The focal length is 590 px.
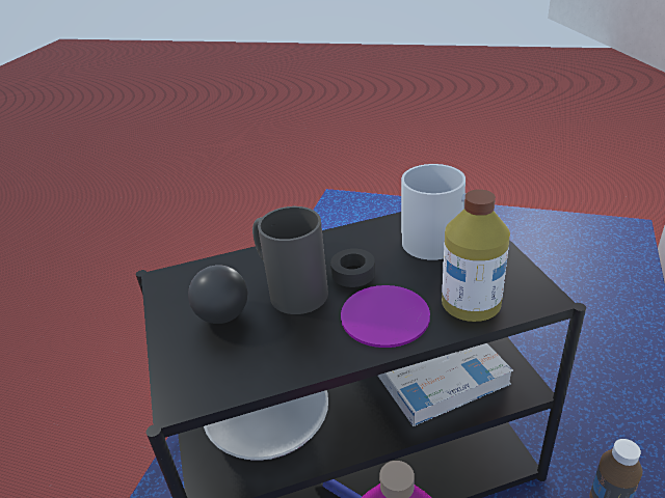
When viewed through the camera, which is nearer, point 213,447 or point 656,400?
point 213,447

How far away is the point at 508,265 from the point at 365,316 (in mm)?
200

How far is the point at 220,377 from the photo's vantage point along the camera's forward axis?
0.609m

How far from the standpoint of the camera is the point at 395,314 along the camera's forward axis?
66.1cm

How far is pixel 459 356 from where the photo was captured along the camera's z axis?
78.1 cm

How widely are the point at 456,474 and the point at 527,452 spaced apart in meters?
0.112

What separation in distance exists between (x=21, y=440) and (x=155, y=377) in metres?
1.577

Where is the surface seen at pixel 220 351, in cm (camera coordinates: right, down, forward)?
(-12.2, 11.2, 64.0)

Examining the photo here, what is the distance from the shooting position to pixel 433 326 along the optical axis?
648 millimetres

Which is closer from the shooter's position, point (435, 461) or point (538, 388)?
point (538, 388)

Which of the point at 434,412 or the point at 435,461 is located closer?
the point at 434,412

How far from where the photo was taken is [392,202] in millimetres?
1487

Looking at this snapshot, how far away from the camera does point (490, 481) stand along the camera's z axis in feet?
2.711

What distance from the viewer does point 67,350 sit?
2.206 meters

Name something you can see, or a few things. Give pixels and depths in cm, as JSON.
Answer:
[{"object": "mug", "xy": [293, 258], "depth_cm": 63.4}, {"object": "coaster", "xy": [384, 316], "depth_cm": 66.0}, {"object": "ball", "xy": [217, 294], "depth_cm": 63.5}, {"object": "bottle", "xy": [618, 471], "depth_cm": 74.2}]

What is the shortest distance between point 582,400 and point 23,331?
212.5 centimetres

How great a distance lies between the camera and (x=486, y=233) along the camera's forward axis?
59.3 cm

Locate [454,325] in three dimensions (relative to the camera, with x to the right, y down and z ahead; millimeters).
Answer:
(134, 84, 647)
